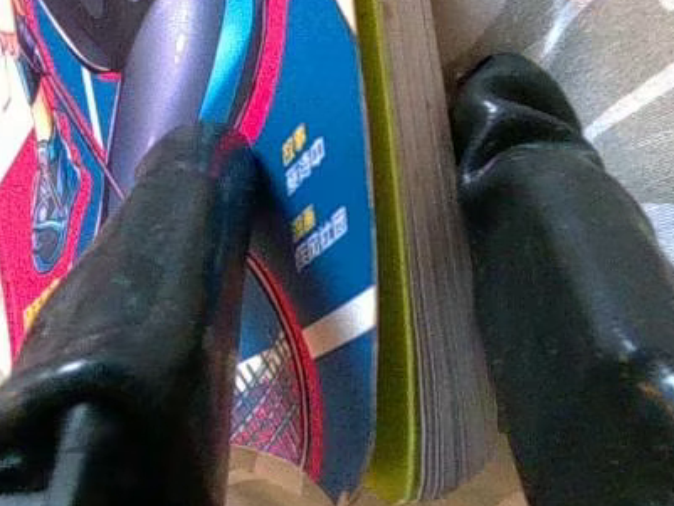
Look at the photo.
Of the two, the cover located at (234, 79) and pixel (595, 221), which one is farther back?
cover located at (234, 79)
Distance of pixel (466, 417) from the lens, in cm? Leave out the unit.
9.5
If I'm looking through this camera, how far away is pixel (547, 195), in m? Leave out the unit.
0.073
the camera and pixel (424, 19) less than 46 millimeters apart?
no
